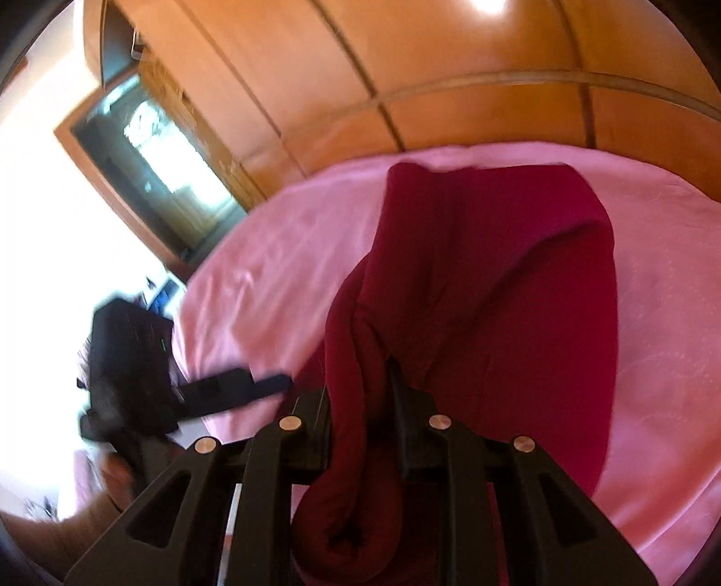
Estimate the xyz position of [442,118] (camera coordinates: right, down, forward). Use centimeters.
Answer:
(15.6, -33.8, 45.0)

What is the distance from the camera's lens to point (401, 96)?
449 millimetres

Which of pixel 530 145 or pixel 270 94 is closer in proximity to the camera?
pixel 530 145

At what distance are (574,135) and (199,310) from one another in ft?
2.413

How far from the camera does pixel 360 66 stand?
1.383 ft

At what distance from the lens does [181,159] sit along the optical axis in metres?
2.337

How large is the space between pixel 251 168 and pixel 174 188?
233.0 cm

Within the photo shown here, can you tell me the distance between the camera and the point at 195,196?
2.570m

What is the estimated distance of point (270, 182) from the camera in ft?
3.288

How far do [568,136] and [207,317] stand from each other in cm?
69.9

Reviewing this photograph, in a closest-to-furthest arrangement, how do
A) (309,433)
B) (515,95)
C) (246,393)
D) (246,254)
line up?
1. (309,433)
2. (246,393)
3. (515,95)
4. (246,254)

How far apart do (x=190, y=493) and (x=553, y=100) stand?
549mm

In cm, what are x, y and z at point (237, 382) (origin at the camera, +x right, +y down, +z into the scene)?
(-8.3, 5.9, 16.9)

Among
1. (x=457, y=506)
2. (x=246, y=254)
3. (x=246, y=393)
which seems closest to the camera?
(x=457, y=506)

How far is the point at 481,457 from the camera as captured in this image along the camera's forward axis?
0.059 metres

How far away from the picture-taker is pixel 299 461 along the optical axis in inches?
2.61

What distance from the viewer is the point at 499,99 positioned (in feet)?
1.141

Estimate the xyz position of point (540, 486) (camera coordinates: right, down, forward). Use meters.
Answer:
(0.044, 0.046, 0.045)

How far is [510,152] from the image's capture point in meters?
0.351

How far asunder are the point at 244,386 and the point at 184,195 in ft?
10.494

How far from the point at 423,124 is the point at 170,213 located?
10.010 ft

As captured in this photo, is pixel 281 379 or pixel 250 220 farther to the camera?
pixel 250 220

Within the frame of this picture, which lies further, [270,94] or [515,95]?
[270,94]
